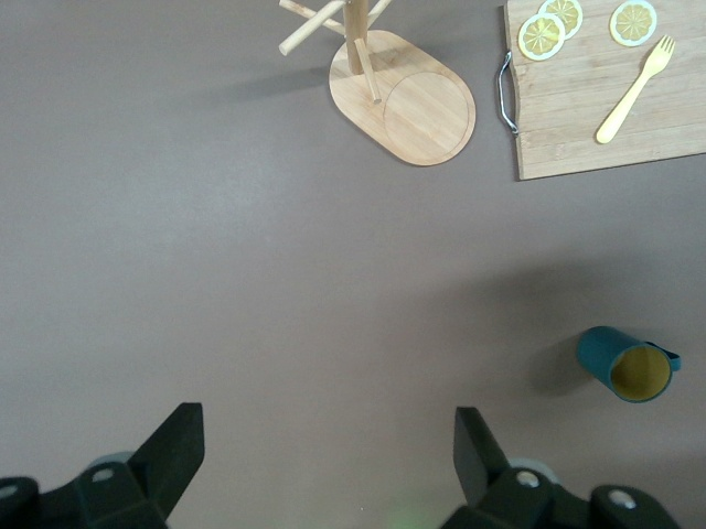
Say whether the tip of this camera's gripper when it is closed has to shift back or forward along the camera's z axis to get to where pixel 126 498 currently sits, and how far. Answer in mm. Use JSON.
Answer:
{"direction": "back", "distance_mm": 69}

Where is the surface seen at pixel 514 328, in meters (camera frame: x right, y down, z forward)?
(0.241, 0.091, 0.651)

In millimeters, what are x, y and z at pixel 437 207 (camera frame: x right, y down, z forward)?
(118, -90, 625)

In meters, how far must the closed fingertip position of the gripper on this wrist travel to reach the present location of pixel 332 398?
0.527

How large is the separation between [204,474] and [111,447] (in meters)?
0.156

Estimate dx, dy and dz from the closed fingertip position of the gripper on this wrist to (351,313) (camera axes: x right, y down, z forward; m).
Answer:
(0.003, 0.005, 0.486)

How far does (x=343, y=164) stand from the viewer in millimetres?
618

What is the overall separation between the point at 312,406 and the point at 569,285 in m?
0.435

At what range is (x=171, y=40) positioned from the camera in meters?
0.596

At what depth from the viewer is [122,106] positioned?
60.9cm

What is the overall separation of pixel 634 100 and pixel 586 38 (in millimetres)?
109

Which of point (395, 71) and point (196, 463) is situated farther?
point (395, 71)

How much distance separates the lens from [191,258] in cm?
64.0

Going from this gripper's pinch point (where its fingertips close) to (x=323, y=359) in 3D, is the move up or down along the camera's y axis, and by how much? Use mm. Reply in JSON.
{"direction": "down", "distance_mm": 78}

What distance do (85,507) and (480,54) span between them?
2.143 ft

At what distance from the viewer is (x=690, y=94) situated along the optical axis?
581 millimetres

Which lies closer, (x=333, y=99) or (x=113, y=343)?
(x=333, y=99)

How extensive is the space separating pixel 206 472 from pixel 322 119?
0.585 m

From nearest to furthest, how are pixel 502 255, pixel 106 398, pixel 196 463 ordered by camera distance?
pixel 196 463 → pixel 502 255 → pixel 106 398

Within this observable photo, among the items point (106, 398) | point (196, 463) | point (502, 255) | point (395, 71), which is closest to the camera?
point (196, 463)

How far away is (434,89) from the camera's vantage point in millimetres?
591

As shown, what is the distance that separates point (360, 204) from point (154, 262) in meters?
0.321

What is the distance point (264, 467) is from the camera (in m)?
0.691

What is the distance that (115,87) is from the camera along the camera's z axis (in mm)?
605

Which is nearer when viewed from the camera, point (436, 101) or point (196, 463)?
point (196, 463)

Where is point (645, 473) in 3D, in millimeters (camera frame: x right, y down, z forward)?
(467, 330, 684)

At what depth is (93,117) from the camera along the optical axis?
61.2cm
